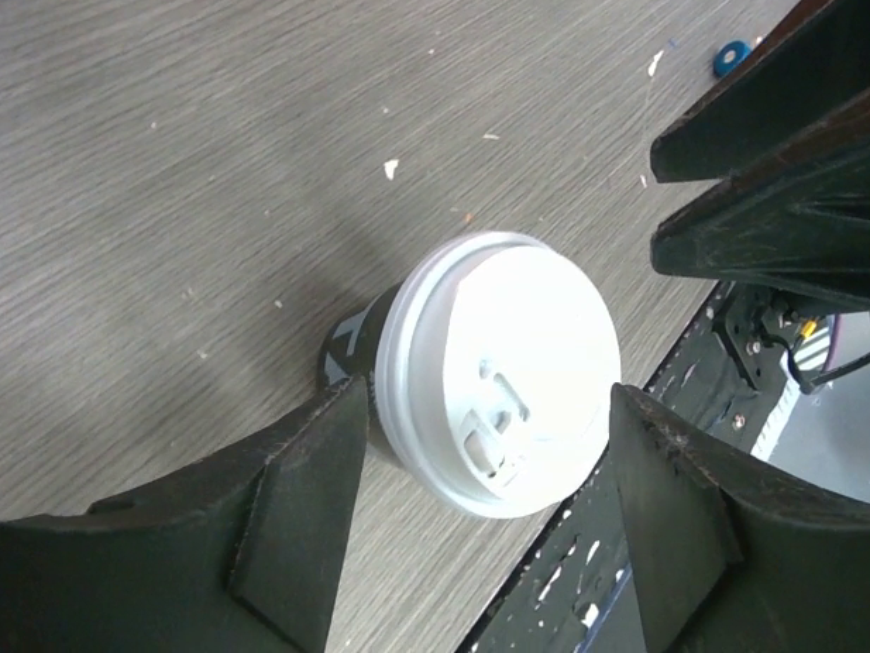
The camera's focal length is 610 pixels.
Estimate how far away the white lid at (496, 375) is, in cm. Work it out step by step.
Real span ≈ 8.3 cm
Endpoints: (469, 511), (525, 238)
Apparent span = √((525 - 469)² + (511 - 238)²) = 279 px
Depth = focal length × real span / apparent span = 610 × 8.3 / 279 = 18.1 cm
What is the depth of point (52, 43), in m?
0.205
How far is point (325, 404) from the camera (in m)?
0.121
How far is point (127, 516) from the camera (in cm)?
6.4
